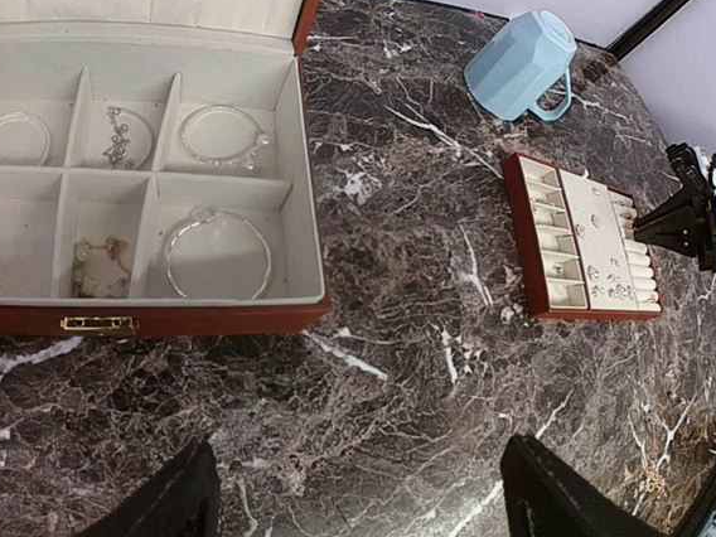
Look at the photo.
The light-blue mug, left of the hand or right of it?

Right.

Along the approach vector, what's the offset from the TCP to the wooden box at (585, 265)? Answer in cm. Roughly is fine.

26 centimetres.

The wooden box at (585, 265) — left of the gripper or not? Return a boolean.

False

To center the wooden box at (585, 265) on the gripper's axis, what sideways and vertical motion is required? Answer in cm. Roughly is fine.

Right 21 centimetres / down 9 centimetres.

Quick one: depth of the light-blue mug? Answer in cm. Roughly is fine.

37 centimetres.

